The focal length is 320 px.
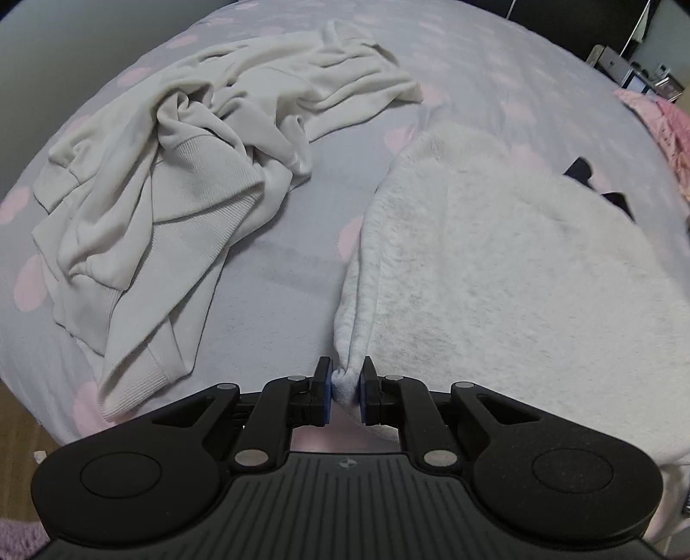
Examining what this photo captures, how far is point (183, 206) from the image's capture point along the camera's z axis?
0.23 m

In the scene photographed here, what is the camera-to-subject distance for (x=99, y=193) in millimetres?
203

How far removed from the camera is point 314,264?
26.3cm

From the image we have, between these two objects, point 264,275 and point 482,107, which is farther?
point 482,107

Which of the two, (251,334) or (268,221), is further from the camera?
(268,221)

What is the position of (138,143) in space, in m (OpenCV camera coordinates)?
(-0.173, -0.122, 0.206)

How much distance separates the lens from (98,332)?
196mm

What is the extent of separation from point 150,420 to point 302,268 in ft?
0.65

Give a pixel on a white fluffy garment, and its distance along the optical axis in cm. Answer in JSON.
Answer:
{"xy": [496, 267], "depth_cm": 22.4}

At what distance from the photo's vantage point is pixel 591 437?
5.6 centimetres

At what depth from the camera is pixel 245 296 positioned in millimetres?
245

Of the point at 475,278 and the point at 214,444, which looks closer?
the point at 214,444

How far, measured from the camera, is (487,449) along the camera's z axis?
0.06 m

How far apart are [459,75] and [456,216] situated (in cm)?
43.0

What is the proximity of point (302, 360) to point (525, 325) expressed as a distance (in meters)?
0.17

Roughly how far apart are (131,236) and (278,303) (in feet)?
0.43

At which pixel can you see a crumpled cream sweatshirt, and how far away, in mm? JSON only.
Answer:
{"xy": [181, 172], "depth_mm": 226}

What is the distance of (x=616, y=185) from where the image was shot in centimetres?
42.0

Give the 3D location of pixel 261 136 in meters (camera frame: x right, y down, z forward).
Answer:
(-0.072, -0.129, 0.242)
